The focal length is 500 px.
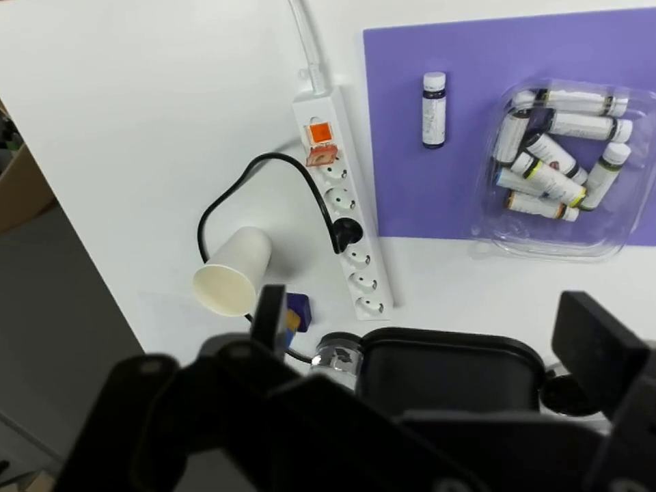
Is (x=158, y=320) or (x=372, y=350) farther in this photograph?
(x=158, y=320)

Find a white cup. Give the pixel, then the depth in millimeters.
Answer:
(247,256), 663 millimeters

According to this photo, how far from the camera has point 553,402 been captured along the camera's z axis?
2.326 ft

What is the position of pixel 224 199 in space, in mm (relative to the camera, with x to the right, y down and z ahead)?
(-143, -65, 696)

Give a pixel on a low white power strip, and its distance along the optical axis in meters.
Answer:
(361,206), 0.616 meters

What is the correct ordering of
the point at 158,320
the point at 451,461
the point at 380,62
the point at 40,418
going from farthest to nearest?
the point at 40,418 > the point at 158,320 > the point at 380,62 > the point at 451,461

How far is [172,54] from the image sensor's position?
1.928ft

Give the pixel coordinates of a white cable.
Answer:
[307, 48]

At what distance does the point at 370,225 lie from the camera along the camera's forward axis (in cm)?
64.7

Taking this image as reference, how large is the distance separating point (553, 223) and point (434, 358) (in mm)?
264

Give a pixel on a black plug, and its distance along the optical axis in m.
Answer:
(346, 231), 0.625 m

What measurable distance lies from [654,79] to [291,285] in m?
0.518

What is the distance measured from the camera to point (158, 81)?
61.2 centimetres

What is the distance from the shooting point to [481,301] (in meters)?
0.701

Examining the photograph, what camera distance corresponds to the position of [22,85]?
663mm

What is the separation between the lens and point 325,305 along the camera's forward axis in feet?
2.549

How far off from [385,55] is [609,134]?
241 millimetres

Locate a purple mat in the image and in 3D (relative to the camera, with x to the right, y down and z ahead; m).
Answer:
[416, 197], at (0.110, -0.060, 0.626)

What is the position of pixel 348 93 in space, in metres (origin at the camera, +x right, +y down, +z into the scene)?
(0.023, -0.172, 0.567)

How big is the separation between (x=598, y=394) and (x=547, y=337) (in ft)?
2.081

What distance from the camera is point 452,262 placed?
2.204 feet

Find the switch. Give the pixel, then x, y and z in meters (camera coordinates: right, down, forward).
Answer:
(320, 131), at (-0.009, -0.128, 0.562)

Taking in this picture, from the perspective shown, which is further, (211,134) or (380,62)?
(211,134)
